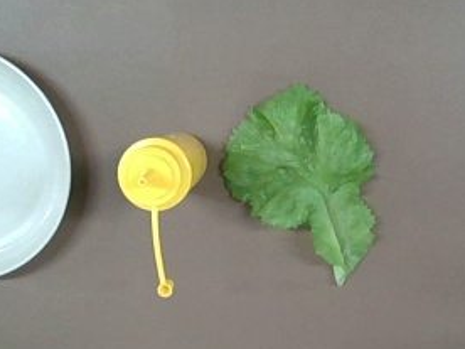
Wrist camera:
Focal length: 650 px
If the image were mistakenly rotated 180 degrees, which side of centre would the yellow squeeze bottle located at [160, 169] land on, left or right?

right

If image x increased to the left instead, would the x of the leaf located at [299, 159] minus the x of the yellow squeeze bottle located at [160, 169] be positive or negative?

negative

